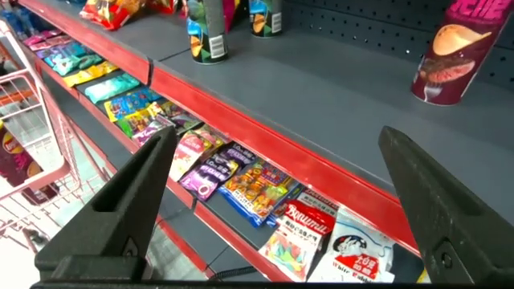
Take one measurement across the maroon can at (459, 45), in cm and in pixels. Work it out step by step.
Real size ≈ 6.0 cm
Edges: (436, 32), (484, 59)
Size in the image = √((484 - 436)² + (59 - 32)²) = 55 px
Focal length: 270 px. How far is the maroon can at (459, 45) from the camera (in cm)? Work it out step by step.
Distance = focal length × real size / size in the image = 270 × 6.0 / 55 = 29.5 cm
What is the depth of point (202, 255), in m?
1.018
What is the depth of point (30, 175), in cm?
58.2
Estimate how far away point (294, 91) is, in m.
0.376
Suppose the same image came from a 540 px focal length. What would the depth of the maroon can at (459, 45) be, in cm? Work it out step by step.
Distance = focal length × real size / size in the image = 540 × 6.0 / 55 = 58.9 cm
